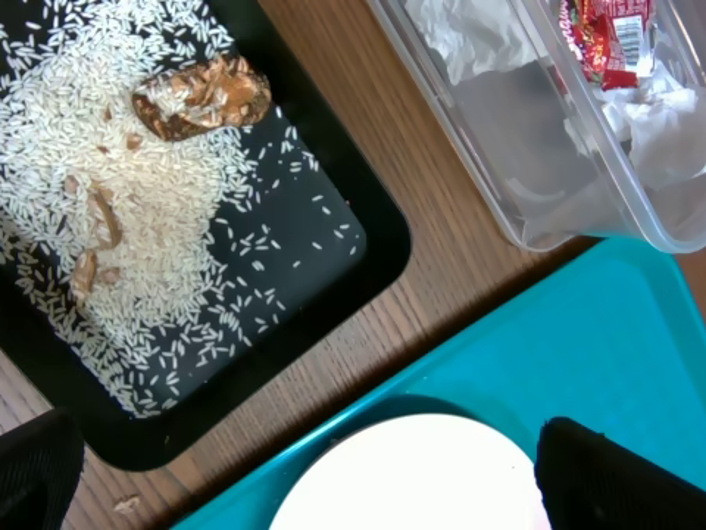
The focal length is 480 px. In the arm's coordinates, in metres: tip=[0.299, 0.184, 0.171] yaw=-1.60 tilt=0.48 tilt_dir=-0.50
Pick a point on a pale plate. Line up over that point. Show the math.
Pale plate: pixel (399, 471)
Spot straight below the gripper: (239, 317)
Offset right in the image ~ 0.096 m
Offset up in the image ~ -0.095 m
Image right, in the arm's axes = (cos(yaw), sin(yaw)) = (cos(-1.60), sin(-1.60)) = (-0.029, -1.000)
Image up, in the arm's axes = (-sin(yaw), cos(yaw)) = (1.000, -0.029)
Move = offset right * image right + offset up * image up = 0.096 * (-0.029, -1.000) + (-0.095) * (1.000, -0.029) = (-0.098, -0.093) m
Target = tip + move = (0.299, 0.184) + (-0.098, -0.093) = (0.201, 0.091) m
Distance to move = sqrt((-0.098)**2 + (-0.093)**2) = 0.135 m
Lined up before the move (within 0.02 m)? 0.135 >= 0.02, so no
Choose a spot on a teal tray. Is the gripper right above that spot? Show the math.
Teal tray: pixel (664, 340)
Spot straight below the gripper: (239, 317)
Offset right in the image ~ 0.293 m
Offset up in the image ~ -0.022 m
Image right, in the arm's axes = (cos(yaw), sin(yaw)) = (cos(-1.60), sin(-1.60)) = (-0.029, -1.000)
Image up, in the arm's axes = (-sin(yaw), cos(yaw)) = (1.000, -0.029)
Move = offset right * image right + offset up * image up = 0.293 * (-0.029, -1.000) + (-0.022) * (1.000, -0.029) = (-0.030, -0.292) m
Target = tip + move = (0.299, 0.184) + (-0.030, -0.292) = (0.269, -0.108) m
Distance to move = sqrt((-0.030)**2 + (-0.292)**2) = 0.294 m
Lined up (within 0.02 m)? 0.294 >= 0.02, so no
